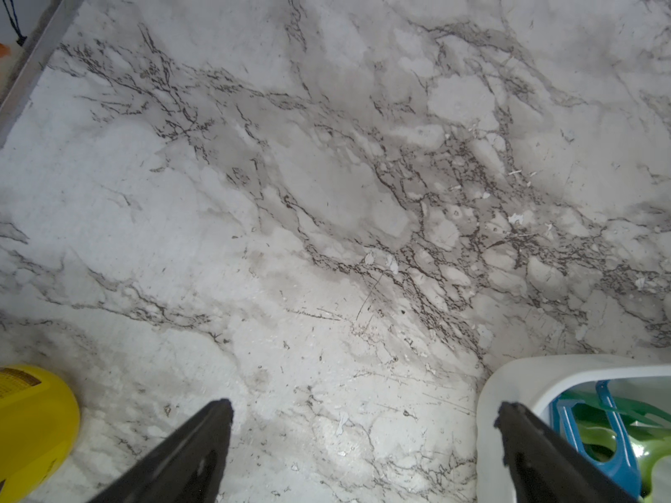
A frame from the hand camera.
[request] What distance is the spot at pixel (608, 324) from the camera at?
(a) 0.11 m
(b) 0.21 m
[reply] b
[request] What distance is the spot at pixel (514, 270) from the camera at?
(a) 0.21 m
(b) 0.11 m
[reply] a
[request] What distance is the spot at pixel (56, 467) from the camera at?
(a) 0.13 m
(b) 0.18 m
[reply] b
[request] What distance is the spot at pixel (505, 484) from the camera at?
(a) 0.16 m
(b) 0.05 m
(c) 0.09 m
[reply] a
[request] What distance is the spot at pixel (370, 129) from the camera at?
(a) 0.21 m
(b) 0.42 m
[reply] a
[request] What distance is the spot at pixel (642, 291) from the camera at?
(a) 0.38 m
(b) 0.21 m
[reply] b
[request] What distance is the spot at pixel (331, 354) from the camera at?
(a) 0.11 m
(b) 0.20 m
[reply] b
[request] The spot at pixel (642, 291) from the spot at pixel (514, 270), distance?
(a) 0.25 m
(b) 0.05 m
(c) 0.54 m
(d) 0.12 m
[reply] d
